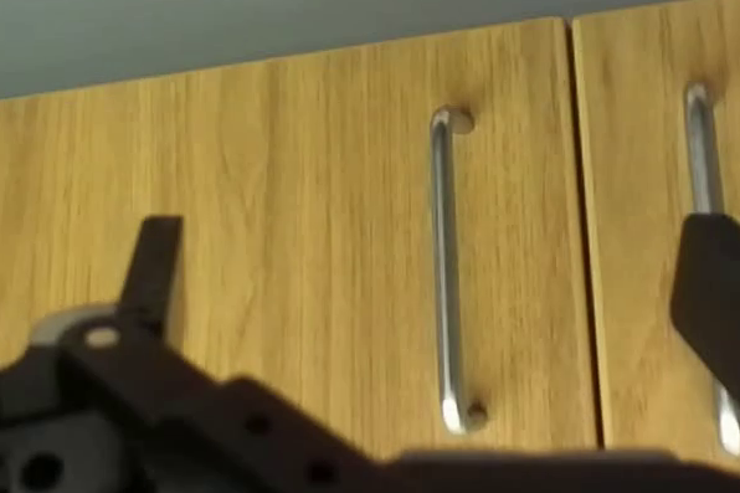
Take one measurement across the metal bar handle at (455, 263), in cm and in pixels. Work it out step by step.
Real size ~ 11.4 cm
Edge pixels: (450, 105), (462, 433)
Size in the image = sqrt((462 - 450)**2 + (433 - 105)**2) = 328 px
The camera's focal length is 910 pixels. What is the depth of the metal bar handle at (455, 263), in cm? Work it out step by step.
Depth = focal length * real size / size in the image = 910 * 11.4 / 328 = 31.6 cm
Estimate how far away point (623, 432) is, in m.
0.291
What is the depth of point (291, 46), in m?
0.799
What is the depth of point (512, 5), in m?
0.704
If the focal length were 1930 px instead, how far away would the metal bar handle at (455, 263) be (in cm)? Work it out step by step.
Depth = focal length * real size / size in the image = 1930 * 11.4 / 328 = 67.1 cm
